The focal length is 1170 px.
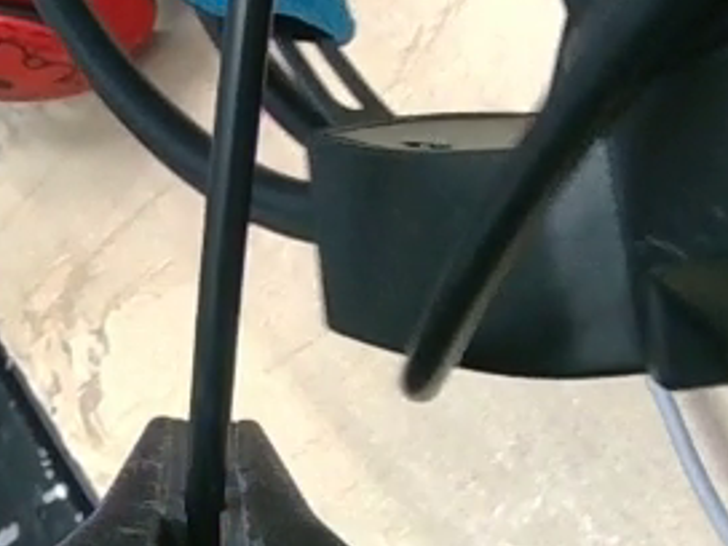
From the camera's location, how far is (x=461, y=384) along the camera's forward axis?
317 mm

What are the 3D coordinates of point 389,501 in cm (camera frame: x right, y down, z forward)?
(0.6, 6.4, 32.3)

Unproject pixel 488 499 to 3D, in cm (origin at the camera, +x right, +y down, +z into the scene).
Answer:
(3.2, 5.9, 30.7)

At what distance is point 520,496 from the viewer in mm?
302

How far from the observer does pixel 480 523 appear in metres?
0.306

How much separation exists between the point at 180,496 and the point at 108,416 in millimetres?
290

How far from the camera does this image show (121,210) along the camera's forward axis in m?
0.403

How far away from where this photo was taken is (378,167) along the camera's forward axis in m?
0.101

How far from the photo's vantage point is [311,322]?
1.143 ft

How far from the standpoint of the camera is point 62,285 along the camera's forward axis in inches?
16.33

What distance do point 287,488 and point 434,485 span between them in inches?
8.10

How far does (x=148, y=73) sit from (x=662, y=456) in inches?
8.73

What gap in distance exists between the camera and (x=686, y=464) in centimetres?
27.8

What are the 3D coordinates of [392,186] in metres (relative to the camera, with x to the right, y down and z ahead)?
(0.002, -0.007, 0.100)

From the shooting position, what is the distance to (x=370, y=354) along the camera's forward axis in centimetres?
33.6
